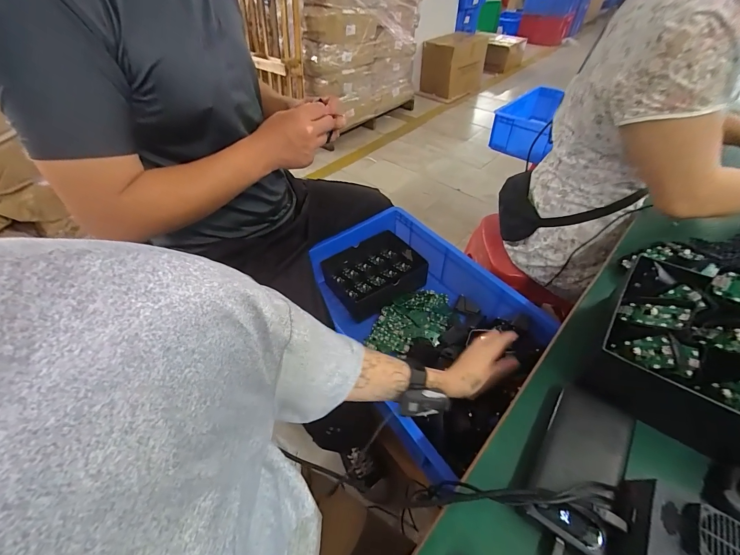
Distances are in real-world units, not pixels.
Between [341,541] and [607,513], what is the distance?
0.301 meters

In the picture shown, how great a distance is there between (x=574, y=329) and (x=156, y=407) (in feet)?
1.674

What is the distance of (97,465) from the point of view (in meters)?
0.136

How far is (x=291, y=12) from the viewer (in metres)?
1.912

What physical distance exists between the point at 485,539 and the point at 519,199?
74.2 cm

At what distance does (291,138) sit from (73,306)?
1.392 ft

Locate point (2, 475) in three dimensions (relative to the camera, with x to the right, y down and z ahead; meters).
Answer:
(-0.131, 0.071, 0.114)

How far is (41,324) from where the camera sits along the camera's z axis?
132 millimetres

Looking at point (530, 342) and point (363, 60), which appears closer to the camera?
point (530, 342)

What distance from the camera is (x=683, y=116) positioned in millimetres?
476

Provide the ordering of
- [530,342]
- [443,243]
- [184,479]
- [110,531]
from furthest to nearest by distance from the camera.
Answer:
[443,243]
[530,342]
[184,479]
[110,531]

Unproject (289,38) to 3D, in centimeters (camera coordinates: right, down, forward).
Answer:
(-49.4, -146.6, 195.4)

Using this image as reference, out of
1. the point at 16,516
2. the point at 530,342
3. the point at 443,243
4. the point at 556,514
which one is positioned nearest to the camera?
the point at 16,516

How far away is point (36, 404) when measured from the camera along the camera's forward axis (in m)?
0.124

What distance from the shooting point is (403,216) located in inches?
37.43

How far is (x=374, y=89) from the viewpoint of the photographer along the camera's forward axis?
7.769ft

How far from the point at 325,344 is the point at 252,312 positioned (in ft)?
0.373

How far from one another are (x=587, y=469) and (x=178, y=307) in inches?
15.34

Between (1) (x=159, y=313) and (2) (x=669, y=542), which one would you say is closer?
(1) (x=159, y=313)

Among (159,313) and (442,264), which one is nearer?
(159,313)

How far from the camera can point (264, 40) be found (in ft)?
7.128

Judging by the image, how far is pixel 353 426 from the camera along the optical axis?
0.668 meters

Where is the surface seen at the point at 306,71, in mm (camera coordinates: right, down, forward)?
(-418, -1358, 2100)
